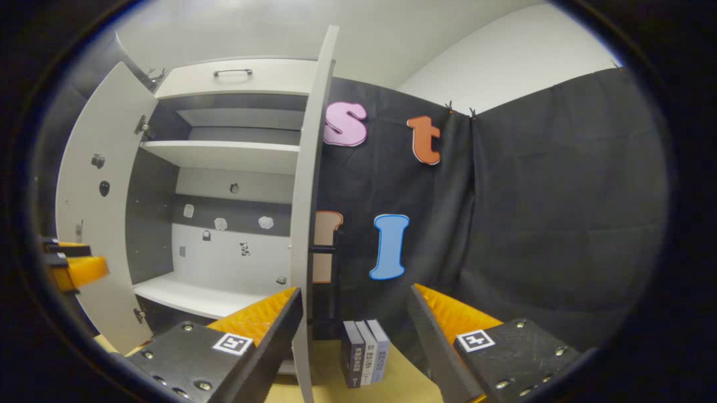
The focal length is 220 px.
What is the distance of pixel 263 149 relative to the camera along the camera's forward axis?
41.4cm

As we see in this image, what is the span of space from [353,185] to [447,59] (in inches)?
53.44

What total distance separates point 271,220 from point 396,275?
0.552 metres

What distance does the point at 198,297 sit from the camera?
41.1 cm

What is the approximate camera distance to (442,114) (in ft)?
2.988

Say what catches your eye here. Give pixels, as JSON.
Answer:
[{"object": "wooden tabletop", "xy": [405, 402]}]

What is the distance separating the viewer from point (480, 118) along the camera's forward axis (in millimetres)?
840

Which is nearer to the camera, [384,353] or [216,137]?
[384,353]

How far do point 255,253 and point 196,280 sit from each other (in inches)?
10.64

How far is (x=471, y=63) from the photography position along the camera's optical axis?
3.018ft

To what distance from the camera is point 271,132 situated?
0.648 meters

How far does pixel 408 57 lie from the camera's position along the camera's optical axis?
132.1 cm

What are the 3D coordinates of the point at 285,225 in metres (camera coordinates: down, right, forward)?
(0.089, -0.239, 0.662)

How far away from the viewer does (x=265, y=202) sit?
0.649 meters

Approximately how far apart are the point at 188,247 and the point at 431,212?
958 mm

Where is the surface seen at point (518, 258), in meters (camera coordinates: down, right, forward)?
(0.239, 0.596, 0.598)

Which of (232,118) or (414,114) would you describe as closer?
(232,118)

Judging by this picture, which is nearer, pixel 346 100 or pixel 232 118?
pixel 232 118
